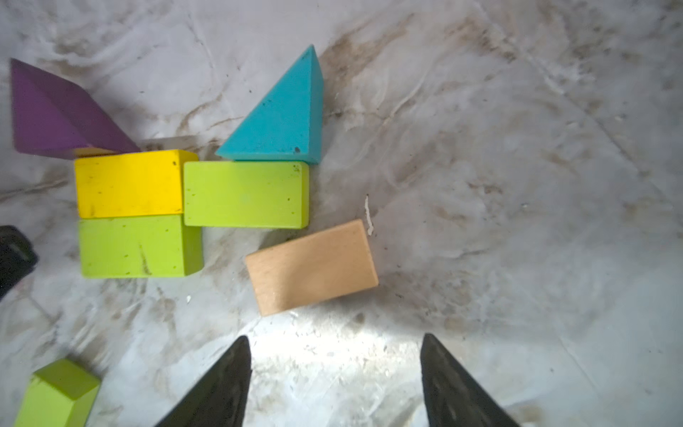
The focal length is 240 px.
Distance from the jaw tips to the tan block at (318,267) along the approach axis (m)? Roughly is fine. 0.03 m more.
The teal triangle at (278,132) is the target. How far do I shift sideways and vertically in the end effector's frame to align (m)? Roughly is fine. Shift 0.02 m to the left and 0.07 m up.
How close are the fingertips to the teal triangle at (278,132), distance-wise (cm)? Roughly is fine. I'd put it at 8 cm.
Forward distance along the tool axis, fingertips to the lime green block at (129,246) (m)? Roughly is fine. 0.04 m.
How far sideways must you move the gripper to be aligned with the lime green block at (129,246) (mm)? My estimate is 107 mm to the left.
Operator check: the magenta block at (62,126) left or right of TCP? Left!
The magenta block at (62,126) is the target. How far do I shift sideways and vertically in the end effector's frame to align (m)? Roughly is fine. To center the magenta block at (62,126) on the tool axis, the gripper moves 0.12 m to the left and 0.07 m up.
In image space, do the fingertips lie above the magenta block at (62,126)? No.
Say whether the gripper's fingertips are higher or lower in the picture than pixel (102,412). In the picture, the gripper's fingertips appear higher than pixel (102,412).
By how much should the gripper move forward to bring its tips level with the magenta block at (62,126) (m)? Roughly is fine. Still 0.05 m.
